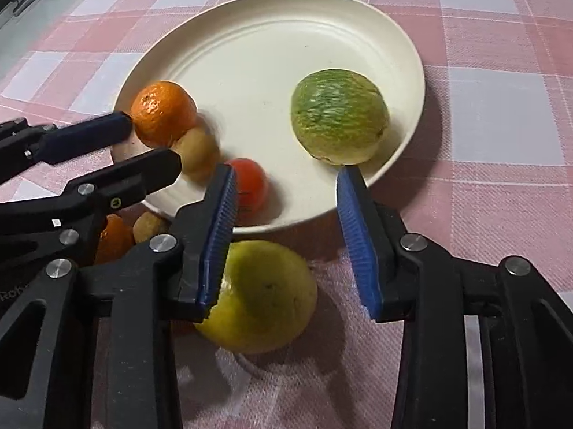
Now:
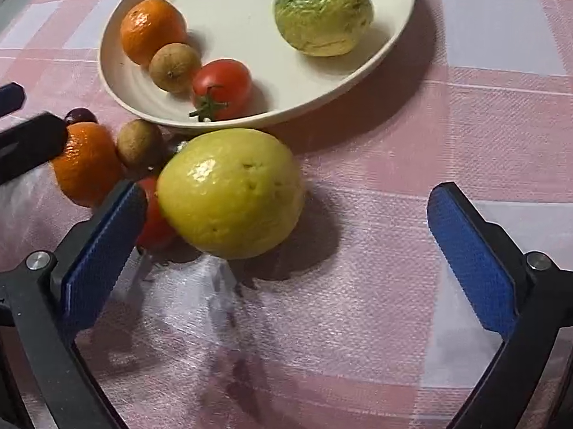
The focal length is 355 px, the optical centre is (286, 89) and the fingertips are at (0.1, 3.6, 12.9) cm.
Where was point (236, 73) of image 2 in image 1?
[252, 176]
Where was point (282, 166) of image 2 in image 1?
[299, 283]
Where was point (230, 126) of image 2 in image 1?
[248, 235]
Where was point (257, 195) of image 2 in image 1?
[278, 310]
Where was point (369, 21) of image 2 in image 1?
[384, 131]
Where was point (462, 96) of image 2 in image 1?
[464, 192]
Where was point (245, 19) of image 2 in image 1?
[258, 103]
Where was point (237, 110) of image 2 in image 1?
[254, 213]
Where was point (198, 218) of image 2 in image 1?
[225, 327]
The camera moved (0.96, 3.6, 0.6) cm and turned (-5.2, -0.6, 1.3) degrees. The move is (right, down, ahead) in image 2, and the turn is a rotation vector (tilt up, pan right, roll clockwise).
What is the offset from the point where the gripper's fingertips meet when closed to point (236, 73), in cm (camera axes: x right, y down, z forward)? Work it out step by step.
Match in image 1: (252, 176)
Lens distortion: small
Corrected for the turn = (252, 176) rotated by (5.2, 0.6, -1.3) degrees = (258, 143)
Shift in y = 143 − 73 = 70 px
Pixels from centre = 143 − 89 = 54 px
Depth = (focal length × move down − pixels from centre × move ahead) ÷ shift = (355 × 3.6 − 54 × 0.6) ÷ 70 = (1278 − 32.4) ÷ 70 = 1245.6 ÷ 70 = 17.8 cm
Right of the camera = (x − centre x) × depth ÷ focal length = (236 − 286) × 17.8 ÷ 355 = -2.5 cm
Down from the camera = (y − centre y) × depth ÷ focal length = (73 − 89) × 17.8 ÷ 355 = -0.8 cm
From the fingertips = (right, down, depth) − fingertips = (-2.5, -0.8, 17.8) − (0.1, 3.6, 12.9) = (-2.6, -4.4, 4.9) cm
Would closing now pinch that exact spot? no
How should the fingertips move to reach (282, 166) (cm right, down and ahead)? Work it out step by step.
Match in image 1: (299, 283)
Lens distortion: too large to triangulate
Depth by eye ≈ 12.4 cm
Right of the camera = (x − centre x) × depth ÷ focal length = (282 − 286) × 12.4 ÷ 355 = -0.1 cm
Down from the camera = (y − centre y) × depth ÷ focal length = (166 − 89) × 12.4 ÷ 355 = 2.7 cm
From the fingertips = (right, down, depth) − fingertips = (-0.1, 2.7, 12.4) − (0.1, 3.6, 12.9) = (-0.2, -0.9, -0.5) cm
Would closing now pinch that exact spot? maybe
